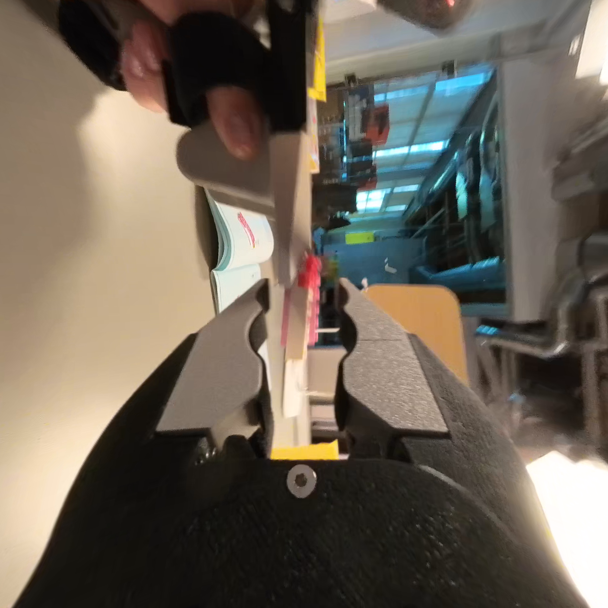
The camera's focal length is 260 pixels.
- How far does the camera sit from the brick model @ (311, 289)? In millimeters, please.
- 128 mm
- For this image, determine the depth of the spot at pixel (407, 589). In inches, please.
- 1.5 in
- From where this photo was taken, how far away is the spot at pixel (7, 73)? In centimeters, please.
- 10.2 cm
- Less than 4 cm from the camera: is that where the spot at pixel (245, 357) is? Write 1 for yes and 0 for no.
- 0
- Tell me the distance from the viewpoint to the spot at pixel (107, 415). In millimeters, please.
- 139 mm
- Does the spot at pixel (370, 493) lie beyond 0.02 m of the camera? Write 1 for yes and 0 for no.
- 1
